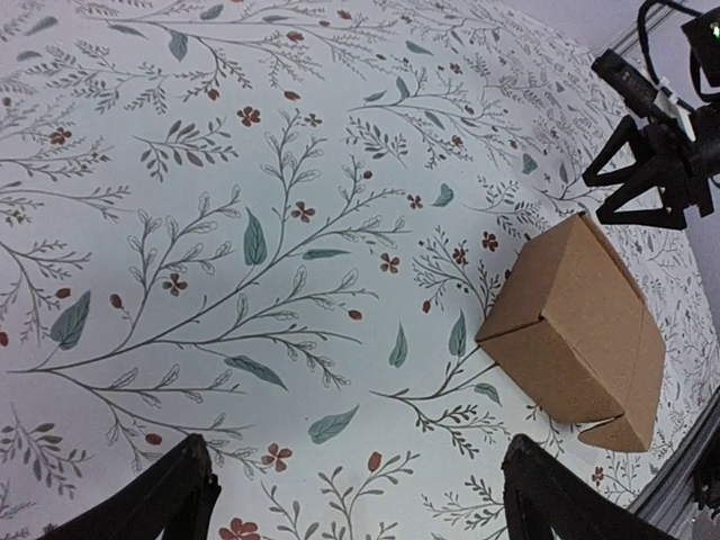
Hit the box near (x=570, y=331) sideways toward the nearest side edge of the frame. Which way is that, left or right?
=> Right
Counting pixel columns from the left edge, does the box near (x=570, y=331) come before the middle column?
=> No
